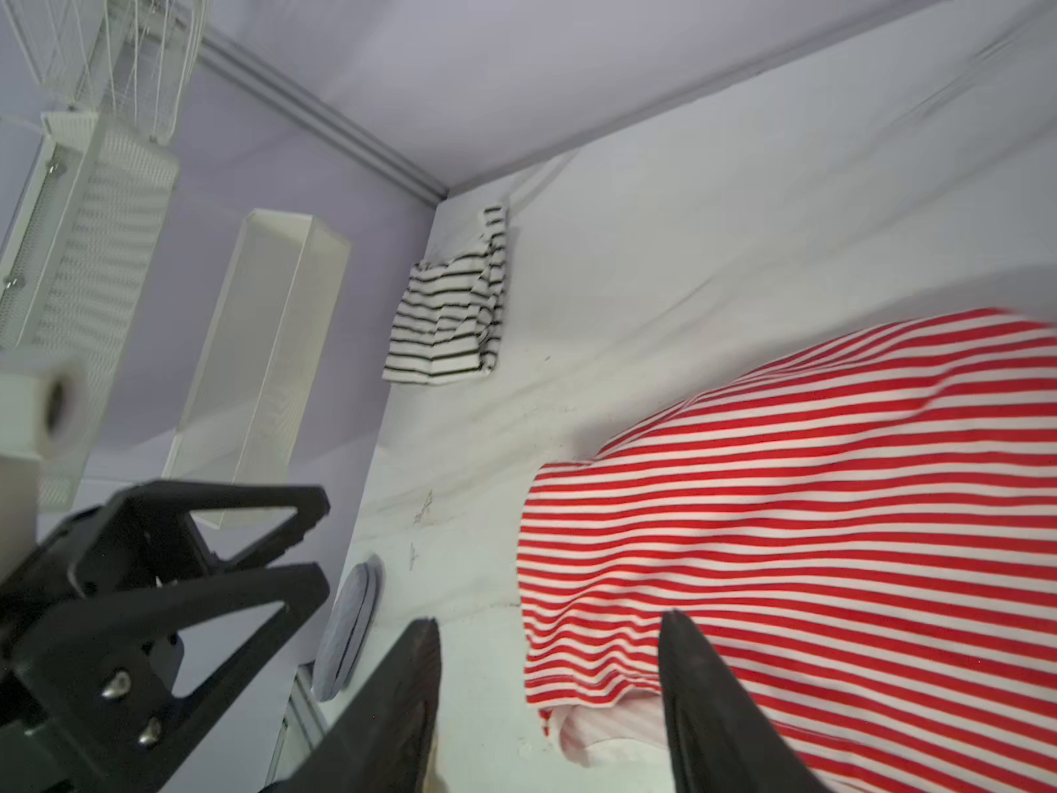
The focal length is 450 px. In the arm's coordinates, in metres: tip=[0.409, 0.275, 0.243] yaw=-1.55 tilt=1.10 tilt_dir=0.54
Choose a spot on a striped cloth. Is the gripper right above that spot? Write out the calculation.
Striped cloth: at (906, 513)
Going straight down, the gripper lands at: (809, 609)
Offset right in the image ~ 0.050 m
Offset up in the image ~ 0.038 m
Image right, in the arm's axes = (cos(yaw), sin(yaw)) = (cos(-1.55), sin(-1.55)) = (0.021, -1.000)
Image up, in the arm's axes = (-sin(yaw), cos(yaw)) = (1.000, 0.021)
Move = offset right * image right + offset up * image up = 0.050 * (0.021, -1.000) + 0.038 * (1.000, 0.021) = (0.039, -0.049) m
Goal = tip + move = (0.409, 0.275) + (0.039, -0.049) = (0.448, 0.226) m
Distance to move = sqrt(0.039**2 + (-0.049)**2) = 0.063 m
Lined up (within 0.02 m)? 0.063 >= 0.02, so no
